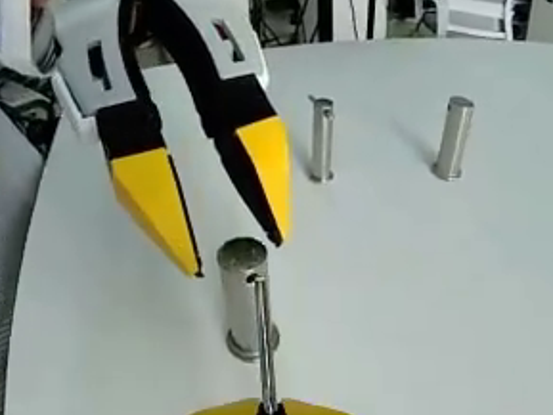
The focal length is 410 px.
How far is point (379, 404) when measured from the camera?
167 mm

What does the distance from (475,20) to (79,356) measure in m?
2.41

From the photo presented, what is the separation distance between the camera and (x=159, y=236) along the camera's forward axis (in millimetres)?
135

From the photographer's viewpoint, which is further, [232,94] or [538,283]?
[538,283]

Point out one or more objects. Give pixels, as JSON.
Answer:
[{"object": "cotter pin", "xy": [261, 331]}]

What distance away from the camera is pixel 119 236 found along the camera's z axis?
0.26m

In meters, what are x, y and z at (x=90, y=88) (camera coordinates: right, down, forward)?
(-0.069, -0.045, 0.137)

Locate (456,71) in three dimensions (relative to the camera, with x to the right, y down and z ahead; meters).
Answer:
(0.253, -0.191, 0.509)

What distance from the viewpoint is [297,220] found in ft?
0.88

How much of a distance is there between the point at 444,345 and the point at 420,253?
2.66 inches

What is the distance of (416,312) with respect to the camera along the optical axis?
0.680ft

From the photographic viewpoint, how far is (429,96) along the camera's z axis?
0.43 metres

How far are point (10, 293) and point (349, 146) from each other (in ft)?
0.98

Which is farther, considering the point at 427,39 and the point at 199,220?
the point at 427,39

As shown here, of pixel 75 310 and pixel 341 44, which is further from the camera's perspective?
pixel 341 44

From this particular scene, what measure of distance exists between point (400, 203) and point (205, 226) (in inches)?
5.40

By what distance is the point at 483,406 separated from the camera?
160 mm

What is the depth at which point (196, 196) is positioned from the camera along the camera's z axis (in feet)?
0.96
